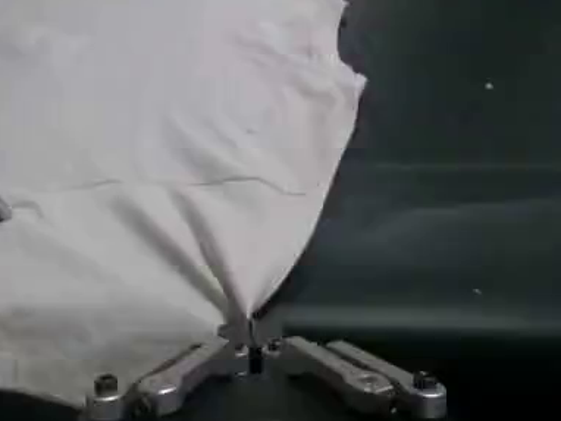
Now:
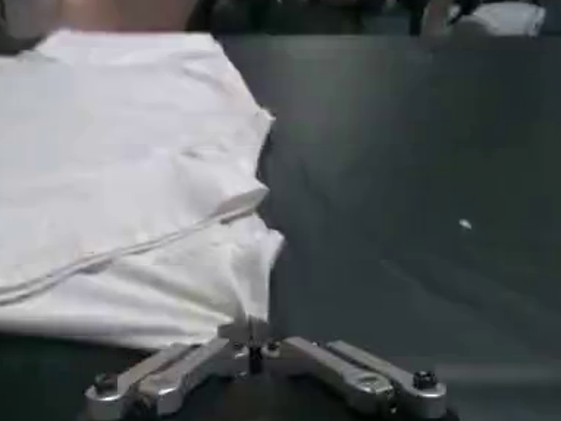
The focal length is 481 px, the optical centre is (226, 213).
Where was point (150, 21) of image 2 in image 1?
out of view
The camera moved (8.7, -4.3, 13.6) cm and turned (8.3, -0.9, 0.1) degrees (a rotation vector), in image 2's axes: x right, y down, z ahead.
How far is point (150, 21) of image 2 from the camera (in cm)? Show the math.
Same point in image 1: out of view, so can't triangulate
Estimated depth ≈ 344.8 cm
